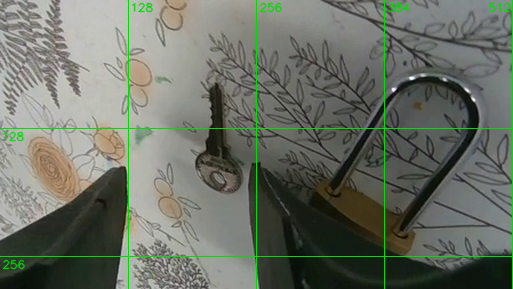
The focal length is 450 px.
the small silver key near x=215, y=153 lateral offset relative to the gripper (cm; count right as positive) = +1.0
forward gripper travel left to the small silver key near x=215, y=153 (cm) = 1.4
